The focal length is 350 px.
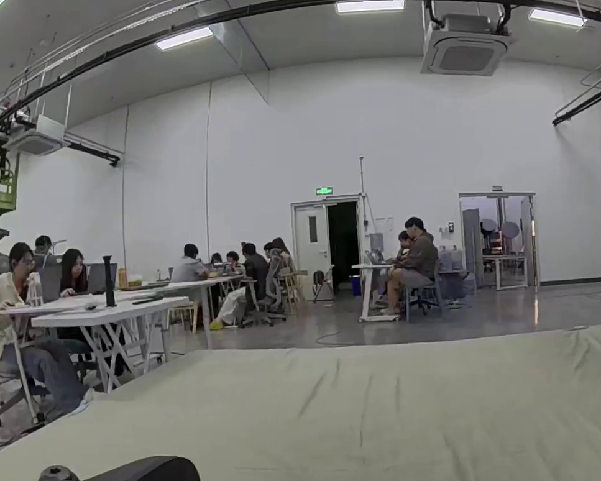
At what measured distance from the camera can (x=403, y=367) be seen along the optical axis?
1.023 metres

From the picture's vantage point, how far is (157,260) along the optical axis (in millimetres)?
8063

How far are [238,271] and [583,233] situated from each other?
23.132 ft

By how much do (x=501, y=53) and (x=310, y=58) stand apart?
4816 mm

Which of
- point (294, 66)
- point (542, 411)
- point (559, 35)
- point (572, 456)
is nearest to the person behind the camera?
point (572, 456)

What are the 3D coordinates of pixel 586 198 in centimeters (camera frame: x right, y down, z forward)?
(612.7, -114.8, 597.7)

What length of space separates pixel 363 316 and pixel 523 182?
487.7cm

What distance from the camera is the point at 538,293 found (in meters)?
5.427

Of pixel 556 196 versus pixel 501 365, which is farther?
pixel 556 196

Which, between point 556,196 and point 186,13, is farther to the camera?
point 556,196

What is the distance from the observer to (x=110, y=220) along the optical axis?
8.442 m

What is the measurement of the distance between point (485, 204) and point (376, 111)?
10.054ft

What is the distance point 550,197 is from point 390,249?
3.722 metres

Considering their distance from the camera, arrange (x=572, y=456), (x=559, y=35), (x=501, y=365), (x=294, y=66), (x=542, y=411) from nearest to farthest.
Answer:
(x=572, y=456)
(x=542, y=411)
(x=501, y=365)
(x=559, y=35)
(x=294, y=66)

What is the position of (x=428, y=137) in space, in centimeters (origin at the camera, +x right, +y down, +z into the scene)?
(256.5, -223.5, 691.4)

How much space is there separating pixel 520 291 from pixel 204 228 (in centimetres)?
674.3

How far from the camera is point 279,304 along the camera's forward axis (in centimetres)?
504.7

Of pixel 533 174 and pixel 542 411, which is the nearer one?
pixel 542 411

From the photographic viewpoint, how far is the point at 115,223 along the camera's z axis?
839.5 cm

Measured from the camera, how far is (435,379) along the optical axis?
34.68 inches

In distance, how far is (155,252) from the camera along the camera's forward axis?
8083mm

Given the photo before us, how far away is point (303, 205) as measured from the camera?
745.0cm

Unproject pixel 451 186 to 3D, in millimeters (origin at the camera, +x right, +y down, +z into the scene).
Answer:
(3031, -1169, 6760)
